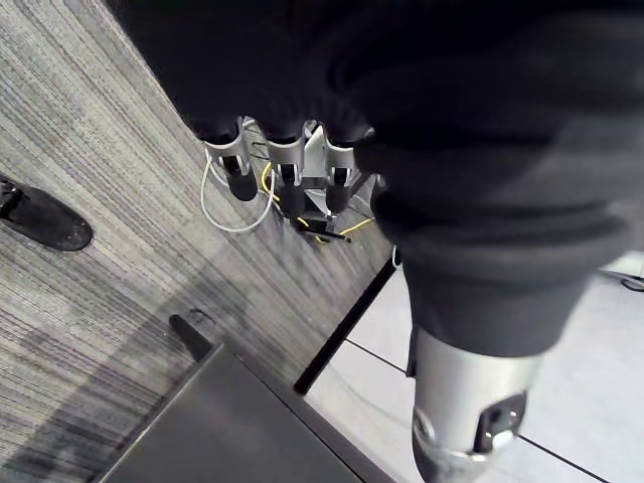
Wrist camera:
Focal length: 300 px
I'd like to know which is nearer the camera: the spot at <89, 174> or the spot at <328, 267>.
The spot at <89, 174>.
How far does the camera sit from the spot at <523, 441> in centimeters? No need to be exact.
56 cm.
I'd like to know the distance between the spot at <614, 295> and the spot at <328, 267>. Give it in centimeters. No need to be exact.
67 cm.
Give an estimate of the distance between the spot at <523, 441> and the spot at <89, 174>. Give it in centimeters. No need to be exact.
90 cm.
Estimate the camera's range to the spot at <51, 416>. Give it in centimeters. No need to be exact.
51 cm.
